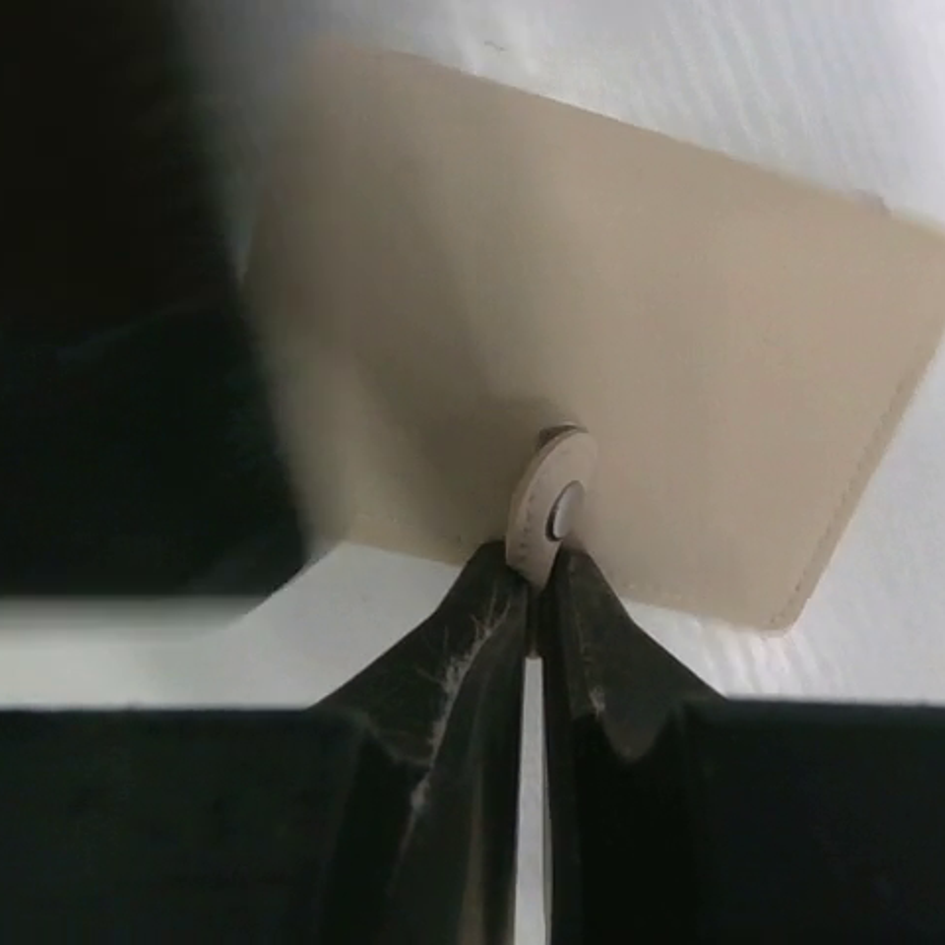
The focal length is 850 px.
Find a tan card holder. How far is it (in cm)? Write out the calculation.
Pixel: (607, 335)
Endpoints: (245, 264), (878, 463)
Span in pixels = √((878 − 245)² + (463 − 264)²) = 664 px
Physical span ≈ 11.6 cm
Depth = focal length × physical span / span in pixels = 850 × 11.6 / 664 = 14.8 cm
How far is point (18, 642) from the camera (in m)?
0.153
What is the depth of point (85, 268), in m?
0.141
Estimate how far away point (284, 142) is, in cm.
13.4
